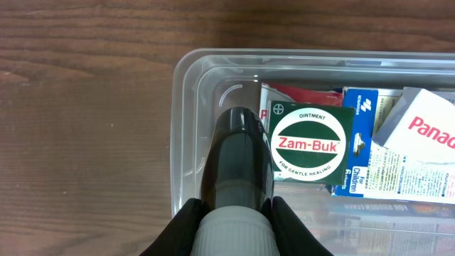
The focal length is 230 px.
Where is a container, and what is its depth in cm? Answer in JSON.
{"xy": [360, 227], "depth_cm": 24.4}
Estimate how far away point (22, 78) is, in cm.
25.1
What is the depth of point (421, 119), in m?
0.171
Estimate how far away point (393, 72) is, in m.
0.221
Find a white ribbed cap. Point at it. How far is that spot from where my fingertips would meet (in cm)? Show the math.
Where the fingertips would meet: at (227, 210), depth ≈ 9.5 cm
White ribbed cap: at (234, 234), depth ≈ 7.0 cm
Ahead = object depth - fingertip depth = 7.0 - 9.5 = -2.5 cm
Right of the fingertips ≈ 0.3 cm
Down from the fingertips ≈ -0.1 cm
Distance = sqrt(ahead^2 + right^2 + down^2) = sqrt((-2.5)^2 + 0.3^2 + (-0.1)^2) = 2.5 cm
